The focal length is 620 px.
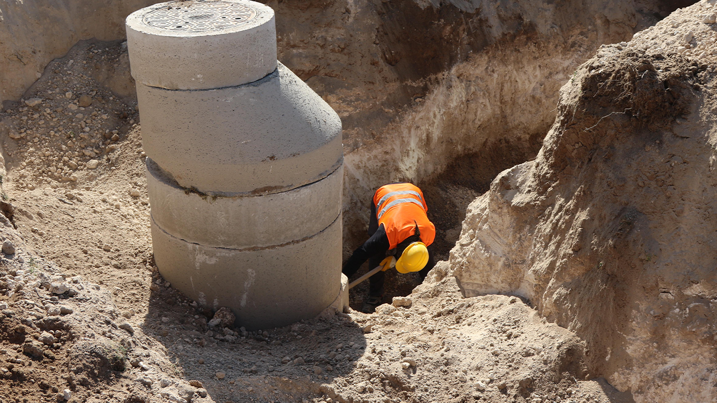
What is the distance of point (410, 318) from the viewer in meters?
5.01

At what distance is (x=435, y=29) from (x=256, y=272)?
4953 mm

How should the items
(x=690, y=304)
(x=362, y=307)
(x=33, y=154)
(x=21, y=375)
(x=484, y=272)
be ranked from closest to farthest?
(x=21, y=375) < (x=690, y=304) < (x=484, y=272) < (x=33, y=154) < (x=362, y=307)

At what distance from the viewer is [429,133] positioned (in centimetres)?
843

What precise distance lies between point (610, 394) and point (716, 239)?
1.14 meters

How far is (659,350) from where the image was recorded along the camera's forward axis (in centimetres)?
377

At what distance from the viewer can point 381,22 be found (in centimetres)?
791

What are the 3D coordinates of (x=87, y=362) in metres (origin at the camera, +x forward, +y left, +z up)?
(3.24, 1.42, -0.84)

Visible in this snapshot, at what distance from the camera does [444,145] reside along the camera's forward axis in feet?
28.9

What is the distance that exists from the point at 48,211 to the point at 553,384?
4064 millimetres

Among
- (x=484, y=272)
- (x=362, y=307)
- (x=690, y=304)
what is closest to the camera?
(x=690, y=304)

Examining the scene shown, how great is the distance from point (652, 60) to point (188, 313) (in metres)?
3.70

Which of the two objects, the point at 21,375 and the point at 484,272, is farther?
the point at 484,272

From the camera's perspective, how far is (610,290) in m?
3.95

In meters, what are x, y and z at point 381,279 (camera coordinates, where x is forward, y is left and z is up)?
(6.94, -0.26, -0.87)

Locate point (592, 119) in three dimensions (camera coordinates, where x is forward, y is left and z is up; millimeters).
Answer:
(4199, -1587, 557)

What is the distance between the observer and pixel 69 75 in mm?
6703

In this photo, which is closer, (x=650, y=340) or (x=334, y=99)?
(x=650, y=340)

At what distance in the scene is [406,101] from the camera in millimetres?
8047

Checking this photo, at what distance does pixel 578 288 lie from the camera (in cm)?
409

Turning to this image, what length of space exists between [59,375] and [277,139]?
1.87 meters

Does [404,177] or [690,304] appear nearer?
[690,304]

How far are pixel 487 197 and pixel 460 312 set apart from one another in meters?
1.04
